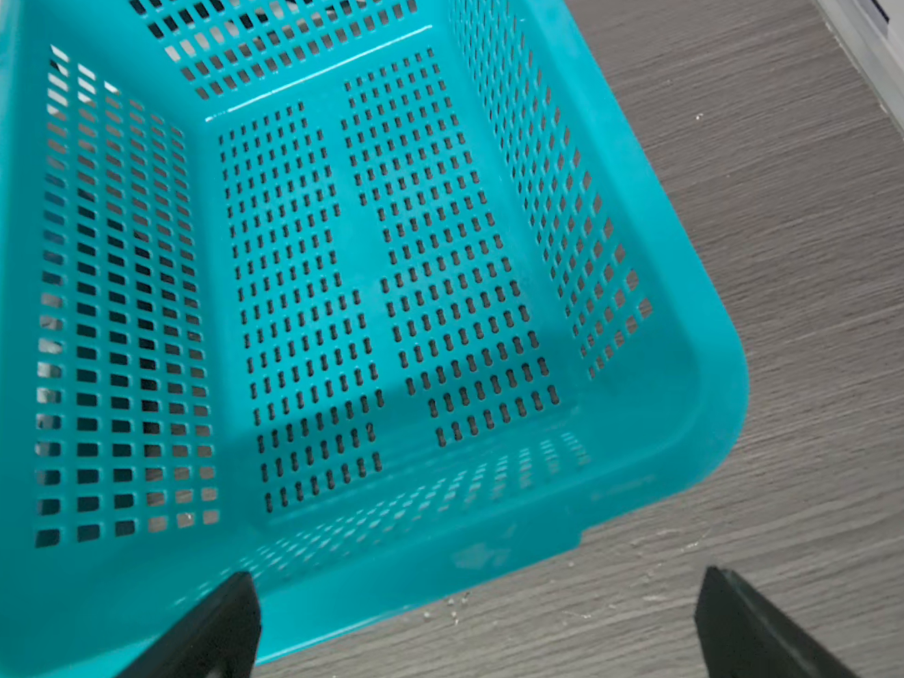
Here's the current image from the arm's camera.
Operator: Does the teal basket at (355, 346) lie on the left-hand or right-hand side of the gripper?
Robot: left
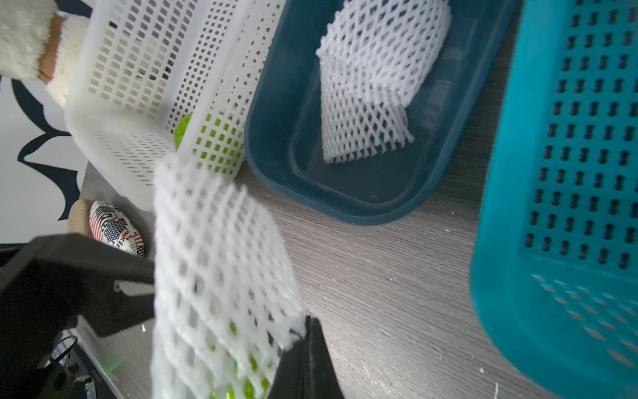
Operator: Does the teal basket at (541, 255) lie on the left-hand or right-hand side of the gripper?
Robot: right
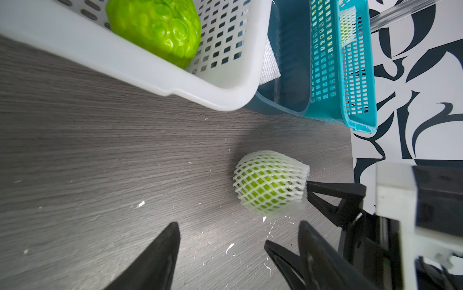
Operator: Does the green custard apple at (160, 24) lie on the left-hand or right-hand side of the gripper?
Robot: left
